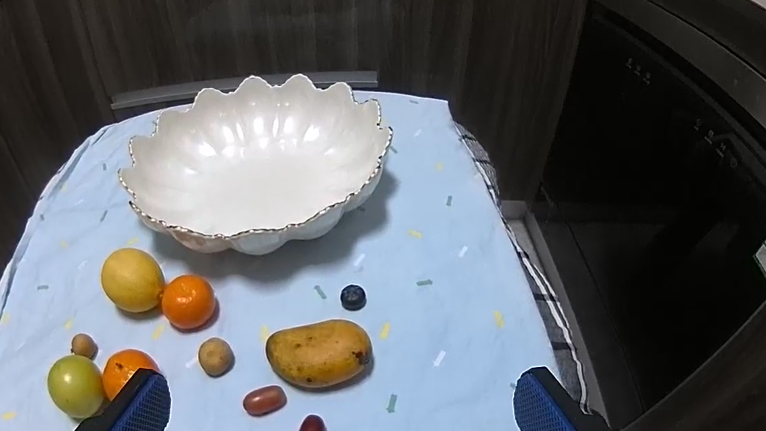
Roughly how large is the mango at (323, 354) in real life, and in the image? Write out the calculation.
Physical span ~ 7.2 cm
Opposite edges: (271, 365), (371, 344)
Apparent span = sqrt((371 - 271)**2 + (365 - 344)**2) = 102 px
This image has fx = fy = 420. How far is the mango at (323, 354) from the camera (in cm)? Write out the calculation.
Distance from the camera = focal length * physical span / apparent span = 420 * 7.2 / 102 = 29.6 cm
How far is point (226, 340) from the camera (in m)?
0.311
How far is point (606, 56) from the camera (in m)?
0.571
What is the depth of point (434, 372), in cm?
30.0
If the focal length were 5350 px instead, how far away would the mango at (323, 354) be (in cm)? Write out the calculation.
Distance from the camera = focal length * physical span / apparent span = 5350 * 7.2 / 102 = 377.6 cm
